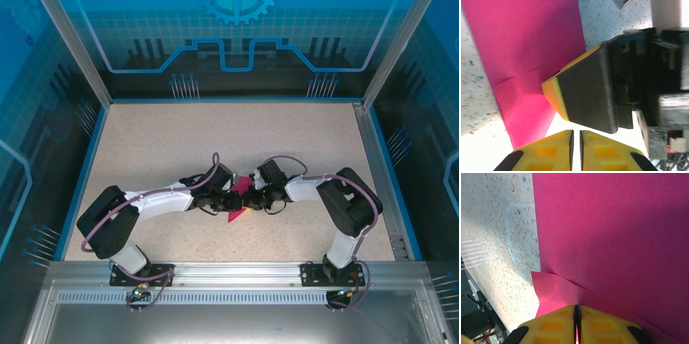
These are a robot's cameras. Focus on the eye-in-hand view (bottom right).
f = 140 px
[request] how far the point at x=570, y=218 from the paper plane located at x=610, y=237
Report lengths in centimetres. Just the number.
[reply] 2.5
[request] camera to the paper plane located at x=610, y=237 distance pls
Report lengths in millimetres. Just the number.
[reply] 62
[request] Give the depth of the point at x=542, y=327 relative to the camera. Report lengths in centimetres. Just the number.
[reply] 6.4
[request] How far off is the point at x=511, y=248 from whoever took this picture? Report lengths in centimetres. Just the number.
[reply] 14.6
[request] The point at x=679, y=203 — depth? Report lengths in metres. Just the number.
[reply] 0.041
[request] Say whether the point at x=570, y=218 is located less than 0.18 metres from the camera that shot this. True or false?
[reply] true
